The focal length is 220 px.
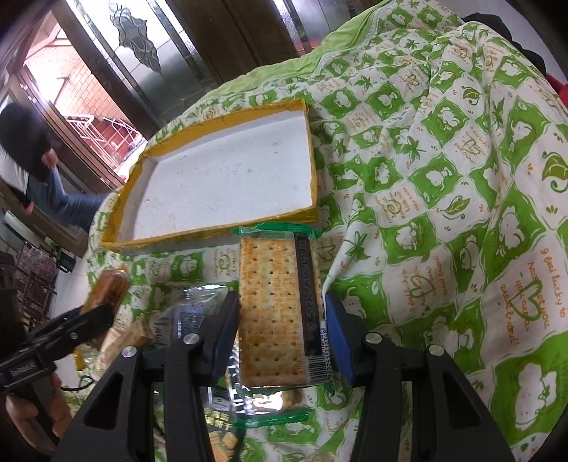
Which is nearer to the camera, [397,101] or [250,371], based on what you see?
[250,371]

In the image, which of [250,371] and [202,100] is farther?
[202,100]

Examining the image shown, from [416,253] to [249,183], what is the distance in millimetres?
188

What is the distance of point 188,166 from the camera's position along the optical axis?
0.300 m

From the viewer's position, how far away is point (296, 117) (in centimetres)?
27.0

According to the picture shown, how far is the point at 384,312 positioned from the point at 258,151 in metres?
0.233

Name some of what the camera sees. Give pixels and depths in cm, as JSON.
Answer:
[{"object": "long green-edged cracker pack", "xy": [273, 306], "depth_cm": 11.1}]

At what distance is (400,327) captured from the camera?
125 mm

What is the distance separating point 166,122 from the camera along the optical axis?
3.459ft

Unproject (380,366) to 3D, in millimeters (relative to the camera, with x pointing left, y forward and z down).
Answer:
(-33, 60, 44)

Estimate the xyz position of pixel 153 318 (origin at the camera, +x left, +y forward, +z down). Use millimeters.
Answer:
(144, 200, 88)

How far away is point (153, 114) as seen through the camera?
39.20 inches

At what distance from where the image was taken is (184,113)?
1.159ft

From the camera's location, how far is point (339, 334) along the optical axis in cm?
8.4

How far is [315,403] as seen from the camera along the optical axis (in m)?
0.122

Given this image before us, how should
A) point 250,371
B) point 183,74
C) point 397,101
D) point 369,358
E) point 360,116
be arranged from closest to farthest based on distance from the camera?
point 369,358
point 250,371
point 397,101
point 360,116
point 183,74

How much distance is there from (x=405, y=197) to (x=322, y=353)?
0.140 m

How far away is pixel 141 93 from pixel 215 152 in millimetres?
1152
